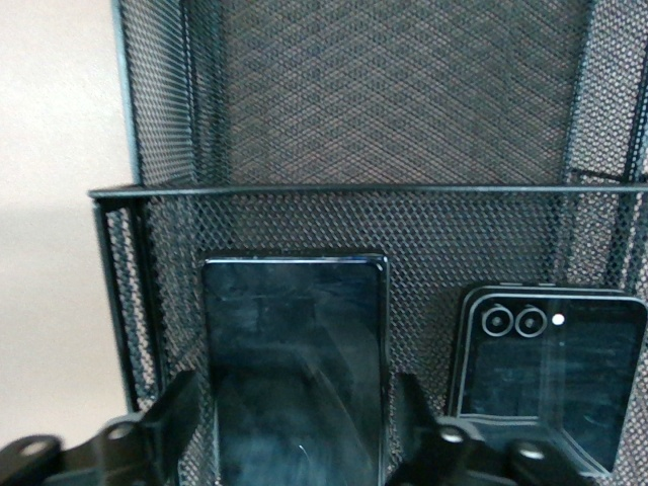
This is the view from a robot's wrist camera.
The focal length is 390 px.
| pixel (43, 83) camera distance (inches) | 10.1 |
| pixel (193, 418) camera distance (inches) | 5.8 |
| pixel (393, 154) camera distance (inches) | 10.7 |
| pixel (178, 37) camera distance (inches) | 7.5 |
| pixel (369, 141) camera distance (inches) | 10.6 |
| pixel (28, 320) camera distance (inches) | 11.6 |
